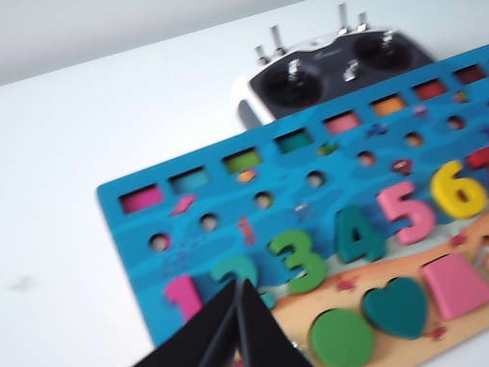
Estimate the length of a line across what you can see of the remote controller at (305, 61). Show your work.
Physical size ≈ 15.1 cm
Endpoints: (235, 87), (393, 29)
Size in the image = √((393 − 235)² + (87 − 29)²) = 168 px
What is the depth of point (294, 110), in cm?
32.8
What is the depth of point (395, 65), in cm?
35.7
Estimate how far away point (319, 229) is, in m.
0.271
